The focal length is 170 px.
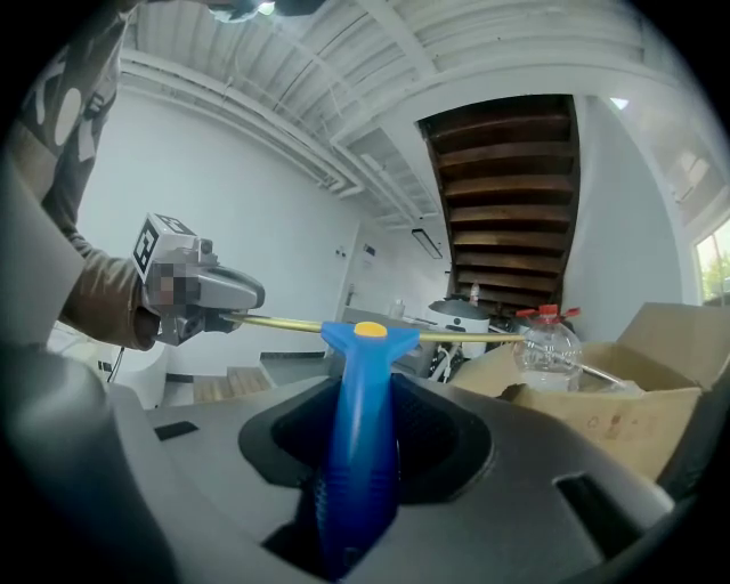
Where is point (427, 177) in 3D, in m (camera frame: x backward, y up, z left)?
(-1.632, 1.250, -0.663)

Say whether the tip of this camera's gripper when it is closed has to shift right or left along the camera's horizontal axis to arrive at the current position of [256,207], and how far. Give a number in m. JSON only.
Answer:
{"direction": "left", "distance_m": 1.143}

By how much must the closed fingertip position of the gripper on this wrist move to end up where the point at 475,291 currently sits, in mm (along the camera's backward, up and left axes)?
(-1223, 52, -932)

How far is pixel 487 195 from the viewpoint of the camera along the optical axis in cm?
128.4

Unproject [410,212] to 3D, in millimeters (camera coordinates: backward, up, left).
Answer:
(-2437, 1192, -658)

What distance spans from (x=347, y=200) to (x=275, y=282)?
1.57m

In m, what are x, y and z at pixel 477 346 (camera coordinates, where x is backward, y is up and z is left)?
(-1.100, -0.401, -0.807)

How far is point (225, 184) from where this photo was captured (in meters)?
1.23

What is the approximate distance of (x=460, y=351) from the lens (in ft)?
2.78

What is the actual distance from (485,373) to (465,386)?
8.5 centimetres

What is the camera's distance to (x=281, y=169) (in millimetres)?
1607

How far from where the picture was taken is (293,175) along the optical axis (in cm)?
173.2

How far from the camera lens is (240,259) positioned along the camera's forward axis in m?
1.49

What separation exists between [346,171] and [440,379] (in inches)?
82.13

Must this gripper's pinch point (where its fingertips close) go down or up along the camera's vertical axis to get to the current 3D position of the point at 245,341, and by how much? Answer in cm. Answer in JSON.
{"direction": "down", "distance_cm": 49.5}

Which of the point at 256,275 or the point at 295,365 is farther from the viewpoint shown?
the point at 295,365

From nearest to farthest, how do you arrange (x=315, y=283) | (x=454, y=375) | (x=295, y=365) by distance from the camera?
(x=454, y=375) < (x=295, y=365) < (x=315, y=283)

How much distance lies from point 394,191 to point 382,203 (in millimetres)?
545

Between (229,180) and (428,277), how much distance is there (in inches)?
188.68

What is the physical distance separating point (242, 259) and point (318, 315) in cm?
119.8

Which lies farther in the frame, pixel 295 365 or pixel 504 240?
pixel 295 365

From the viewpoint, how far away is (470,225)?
159.6 centimetres

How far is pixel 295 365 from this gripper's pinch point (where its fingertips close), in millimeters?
2174

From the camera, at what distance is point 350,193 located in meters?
2.10

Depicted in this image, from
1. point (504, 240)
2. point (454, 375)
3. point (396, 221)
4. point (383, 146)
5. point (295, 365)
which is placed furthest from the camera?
point (396, 221)

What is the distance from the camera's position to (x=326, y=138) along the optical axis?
155.5cm

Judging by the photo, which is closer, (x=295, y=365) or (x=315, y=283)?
(x=295, y=365)
